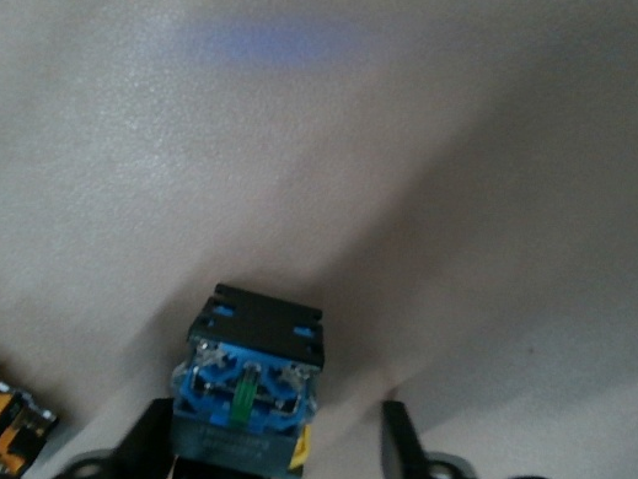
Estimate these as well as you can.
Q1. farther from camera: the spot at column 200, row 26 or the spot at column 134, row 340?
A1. the spot at column 134, row 340

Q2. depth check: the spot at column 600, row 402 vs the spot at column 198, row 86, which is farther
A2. the spot at column 600, row 402

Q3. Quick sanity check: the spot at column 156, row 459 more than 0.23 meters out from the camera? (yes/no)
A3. no

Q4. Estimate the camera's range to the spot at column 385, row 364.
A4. 0.147 meters

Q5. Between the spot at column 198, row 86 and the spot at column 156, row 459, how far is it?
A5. 0.106 meters

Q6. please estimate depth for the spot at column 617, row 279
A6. 0.135 meters

